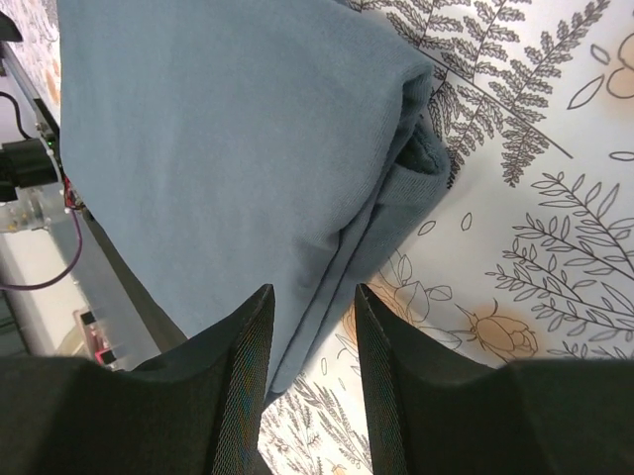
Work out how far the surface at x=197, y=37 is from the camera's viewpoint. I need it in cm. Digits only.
15.0
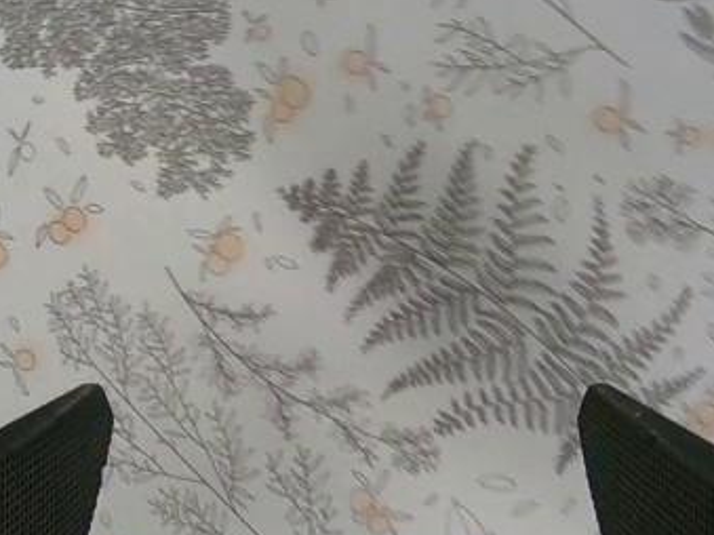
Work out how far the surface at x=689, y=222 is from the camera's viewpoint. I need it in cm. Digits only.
27.9
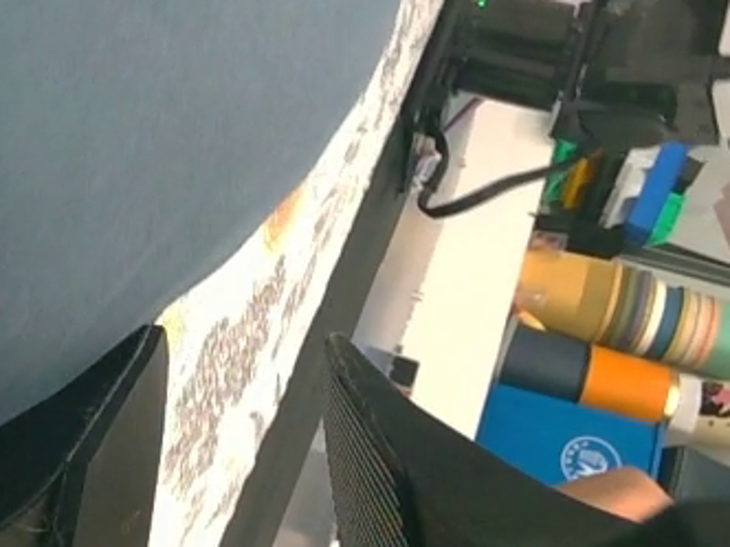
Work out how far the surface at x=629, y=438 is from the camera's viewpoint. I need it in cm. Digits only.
266.2
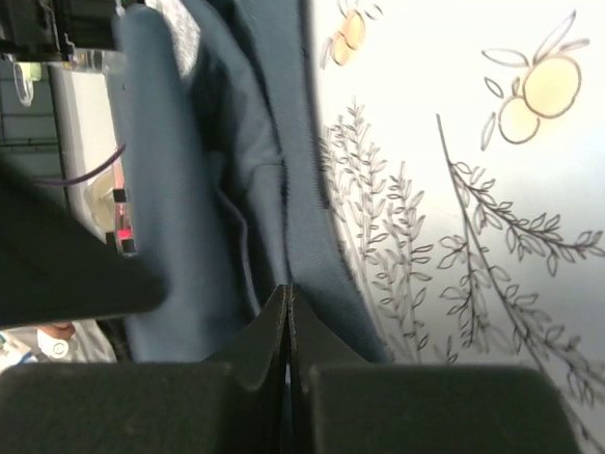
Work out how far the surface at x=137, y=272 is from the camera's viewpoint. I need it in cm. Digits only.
13.8
